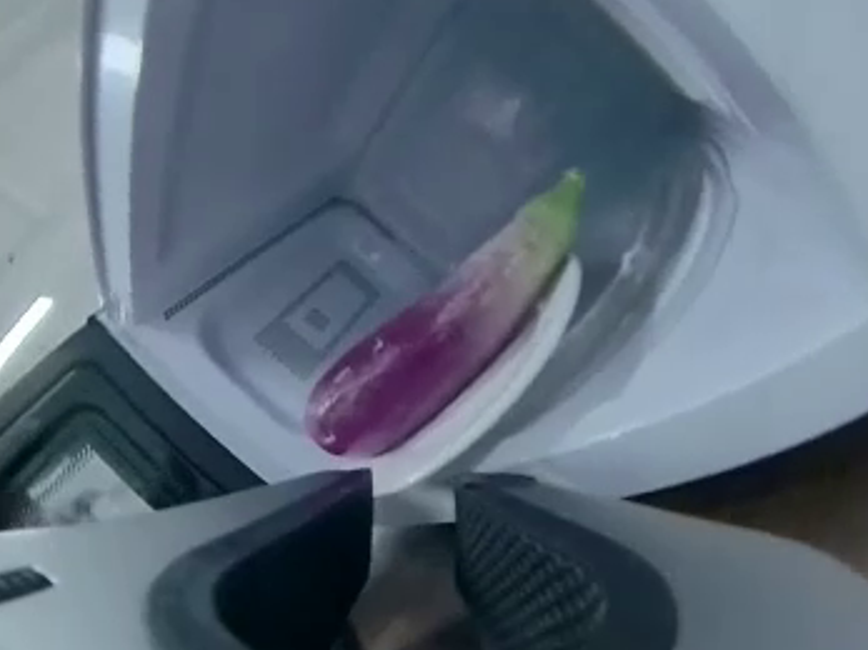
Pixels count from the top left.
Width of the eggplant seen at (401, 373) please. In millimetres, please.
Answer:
roughly 36mm
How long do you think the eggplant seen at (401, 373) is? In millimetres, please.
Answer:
That's around 139mm.
